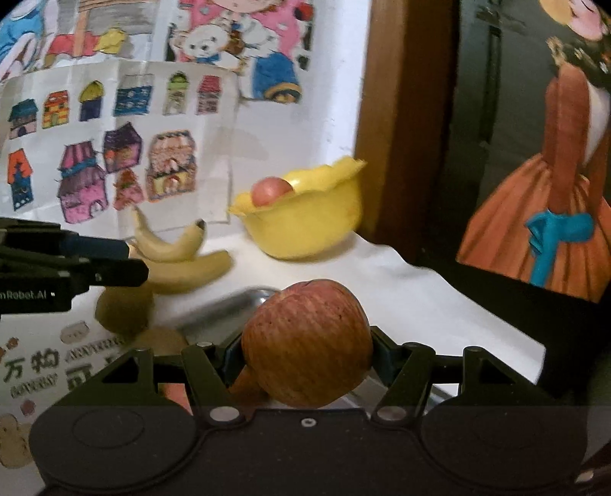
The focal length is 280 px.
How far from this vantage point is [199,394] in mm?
62

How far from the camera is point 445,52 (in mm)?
457

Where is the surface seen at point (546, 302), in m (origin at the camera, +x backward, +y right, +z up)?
(-0.640, 0.725, -0.120)

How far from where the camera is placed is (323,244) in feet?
1.246

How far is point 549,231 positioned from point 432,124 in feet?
1.429

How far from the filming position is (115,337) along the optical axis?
0.247 meters

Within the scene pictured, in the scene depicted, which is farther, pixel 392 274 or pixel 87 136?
pixel 392 274

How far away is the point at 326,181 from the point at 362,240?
0.128m

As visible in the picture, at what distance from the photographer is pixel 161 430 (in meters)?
0.045

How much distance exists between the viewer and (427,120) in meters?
0.510

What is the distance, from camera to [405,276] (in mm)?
420

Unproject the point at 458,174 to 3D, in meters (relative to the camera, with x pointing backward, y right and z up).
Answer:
(-0.598, 0.361, 0.214)

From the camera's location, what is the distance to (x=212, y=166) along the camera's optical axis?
41.9 cm

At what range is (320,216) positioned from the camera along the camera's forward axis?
35.3 centimetres

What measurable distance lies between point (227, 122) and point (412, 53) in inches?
14.06

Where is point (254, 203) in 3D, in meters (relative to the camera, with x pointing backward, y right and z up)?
(-0.451, -0.087, 0.097)

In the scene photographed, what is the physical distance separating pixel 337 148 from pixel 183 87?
32.7cm

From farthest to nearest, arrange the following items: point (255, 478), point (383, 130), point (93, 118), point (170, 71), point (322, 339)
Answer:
point (383, 130) > point (170, 71) > point (93, 118) > point (322, 339) > point (255, 478)

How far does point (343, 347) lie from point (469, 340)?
0.280 meters

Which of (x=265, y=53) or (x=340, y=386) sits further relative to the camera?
(x=265, y=53)

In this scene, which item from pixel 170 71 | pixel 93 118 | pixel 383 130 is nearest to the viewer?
pixel 93 118

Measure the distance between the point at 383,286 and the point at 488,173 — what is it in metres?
0.450

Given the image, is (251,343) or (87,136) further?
(87,136)
